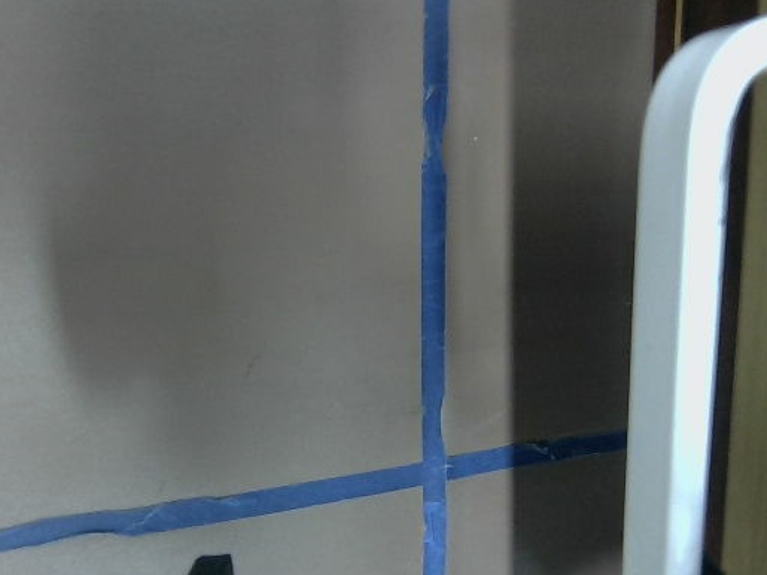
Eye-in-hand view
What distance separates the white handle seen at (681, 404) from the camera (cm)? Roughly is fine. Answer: From where the picture was taken, the white handle seen at (681, 404) is about 14 cm away.
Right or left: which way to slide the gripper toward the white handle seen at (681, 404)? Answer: The lateral correction needed for the white handle seen at (681, 404) is to the right.
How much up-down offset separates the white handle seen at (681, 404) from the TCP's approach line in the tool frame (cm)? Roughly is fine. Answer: The vertical component of the white handle seen at (681, 404)'s offset from the gripper axis, in the wrist image, is 4 cm up.
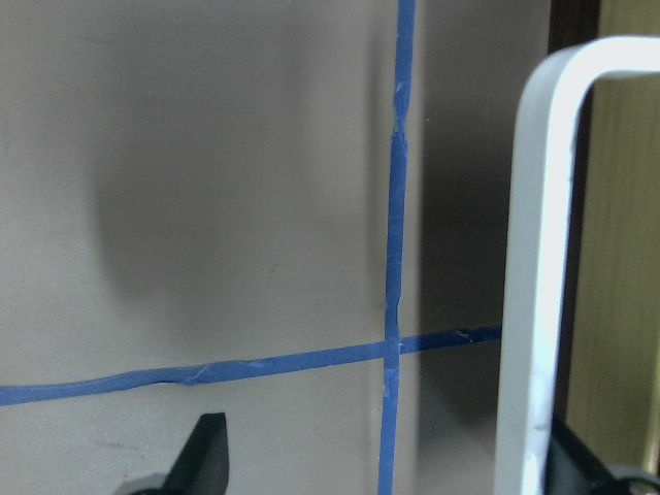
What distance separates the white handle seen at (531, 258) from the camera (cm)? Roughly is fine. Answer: From where the picture was taken, the white handle seen at (531, 258) is about 14 cm away.
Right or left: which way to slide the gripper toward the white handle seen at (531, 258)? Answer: The lateral correction needed for the white handle seen at (531, 258) is to the right.
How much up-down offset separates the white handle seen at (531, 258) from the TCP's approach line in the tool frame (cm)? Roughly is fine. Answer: The vertical component of the white handle seen at (531, 258)'s offset from the gripper axis, in the wrist image, is 6 cm up.
